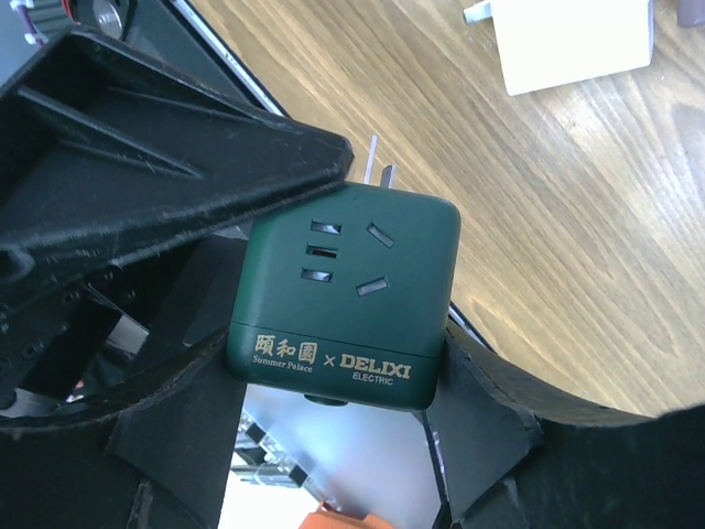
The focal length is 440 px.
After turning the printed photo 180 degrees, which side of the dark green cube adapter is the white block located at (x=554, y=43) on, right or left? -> left
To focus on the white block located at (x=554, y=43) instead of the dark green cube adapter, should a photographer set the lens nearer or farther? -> farther
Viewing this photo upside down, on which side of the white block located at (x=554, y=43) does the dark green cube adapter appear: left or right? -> right
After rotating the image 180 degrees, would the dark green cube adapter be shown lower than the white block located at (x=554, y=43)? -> no
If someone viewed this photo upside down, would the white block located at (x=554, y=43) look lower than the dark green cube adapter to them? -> yes
